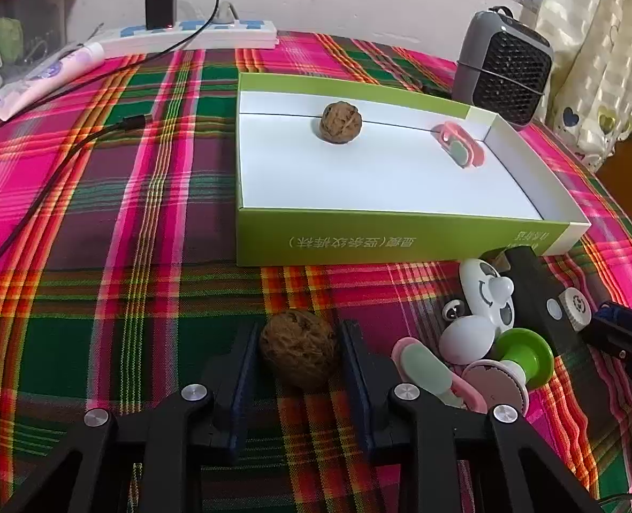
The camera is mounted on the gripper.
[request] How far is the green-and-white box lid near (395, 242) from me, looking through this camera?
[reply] Roughly 14.8 centimeters
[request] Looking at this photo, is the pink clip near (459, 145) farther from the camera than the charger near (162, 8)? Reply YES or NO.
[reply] NO
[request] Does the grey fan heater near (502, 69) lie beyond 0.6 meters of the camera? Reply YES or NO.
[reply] NO
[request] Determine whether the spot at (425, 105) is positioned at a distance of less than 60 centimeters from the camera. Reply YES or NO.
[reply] YES
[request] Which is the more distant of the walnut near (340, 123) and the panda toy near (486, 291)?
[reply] The walnut
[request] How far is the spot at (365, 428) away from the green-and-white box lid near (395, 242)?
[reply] Roughly 9.4 centimeters
